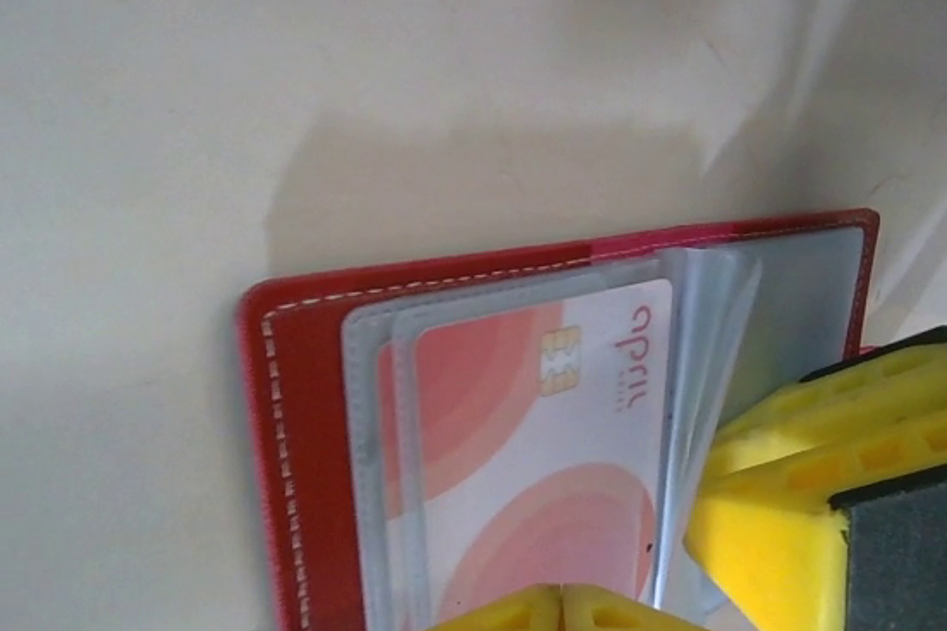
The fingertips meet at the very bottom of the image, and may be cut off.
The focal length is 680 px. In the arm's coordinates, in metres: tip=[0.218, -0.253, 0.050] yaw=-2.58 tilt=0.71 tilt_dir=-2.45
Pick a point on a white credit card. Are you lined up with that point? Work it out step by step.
White credit card: pixel (535, 439)
Going straight down, the gripper lands at: (461, 538)
Gap right in the picture ≈ 0.016 m
Gap up in the picture ≈ 0.012 m
Picture right, in the arm's axes = (cos(yaw), sin(yaw)) = (cos(-2.58), sin(-2.58)) = (-0.846, -0.533)
Picture up, in the arm's axes = (-sin(yaw), cos(yaw)) = (0.533, -0.846)
Move = gap right × picture right + gap up × picture up = 0.016 × (-0.846, -0.533) + 0.012 × (0.533, -0.846) = (-0.007, -0.019) m
Goal = tip + move = (0.218, -0.253) + (-0.007, -0.019) = (0.211, -0.272) m
Length of the move = √((-0.007)² + (-0.019)²) = 0.02025 m
Lined up (within 0.02 m)? 0.02025 ≥ 0.02, so no
